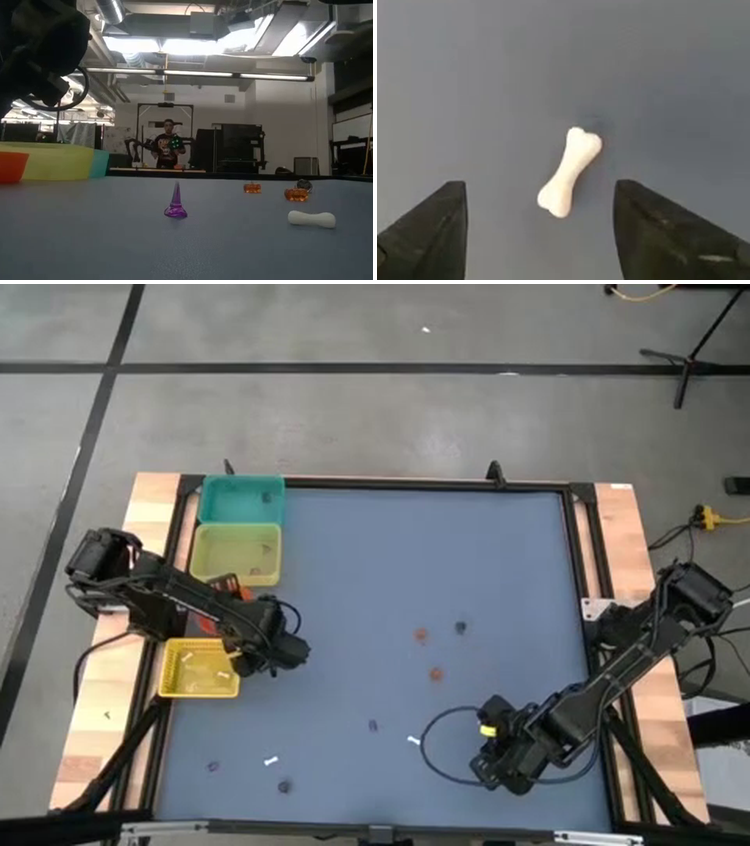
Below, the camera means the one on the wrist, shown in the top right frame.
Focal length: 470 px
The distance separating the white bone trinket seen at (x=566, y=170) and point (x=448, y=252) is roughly 6.3 centimetres.
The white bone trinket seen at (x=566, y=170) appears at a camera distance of 13.7 centimetres.
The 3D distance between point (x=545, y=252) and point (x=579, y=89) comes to 5.2 centimetres.
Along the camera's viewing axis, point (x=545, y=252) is 14.8 centimetres out.
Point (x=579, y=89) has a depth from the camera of 13.2 centimetres.
